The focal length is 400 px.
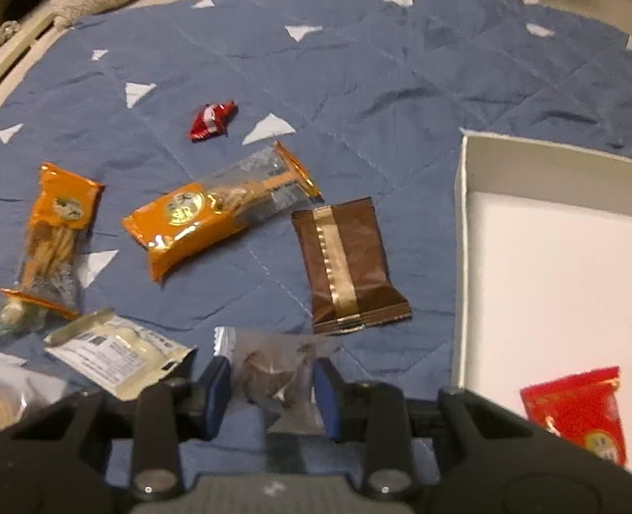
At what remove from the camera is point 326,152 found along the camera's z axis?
0.965 feet

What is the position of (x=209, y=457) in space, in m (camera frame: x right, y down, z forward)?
(-0.057, 0.110, 0.191)

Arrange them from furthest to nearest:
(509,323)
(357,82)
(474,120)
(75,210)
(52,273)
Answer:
1. (357,82)
2. (474,120)
3. (75,210)
4. (52,273)
5. (509,323)

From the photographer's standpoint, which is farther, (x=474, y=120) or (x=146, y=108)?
(x=146, y=108)

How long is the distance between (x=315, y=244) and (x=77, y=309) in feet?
0.562

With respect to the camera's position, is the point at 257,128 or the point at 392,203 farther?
the point at 257,128

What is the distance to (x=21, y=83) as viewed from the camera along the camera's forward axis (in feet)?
1.304

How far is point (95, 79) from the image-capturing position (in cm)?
37.8

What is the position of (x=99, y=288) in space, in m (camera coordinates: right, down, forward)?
(-0.154, 0.021, 0.251)

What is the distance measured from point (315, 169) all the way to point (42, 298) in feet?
0.708

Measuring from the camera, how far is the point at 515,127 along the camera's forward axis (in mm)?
285

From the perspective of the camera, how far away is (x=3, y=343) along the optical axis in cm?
22.1

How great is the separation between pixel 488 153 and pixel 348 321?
138 millimetres

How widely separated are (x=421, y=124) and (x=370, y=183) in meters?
0.074

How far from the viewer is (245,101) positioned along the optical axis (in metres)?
0.336

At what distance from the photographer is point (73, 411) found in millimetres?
72

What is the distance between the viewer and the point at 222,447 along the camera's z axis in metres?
0.194

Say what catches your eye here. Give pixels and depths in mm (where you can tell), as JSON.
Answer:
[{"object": "small clear packet", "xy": [274, 372]}, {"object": "blue quilted mat", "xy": [380, 75], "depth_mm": 327}, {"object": "brown packet", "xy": [348, 266], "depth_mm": 233}, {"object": "white box", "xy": [539, 255], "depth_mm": 229}]
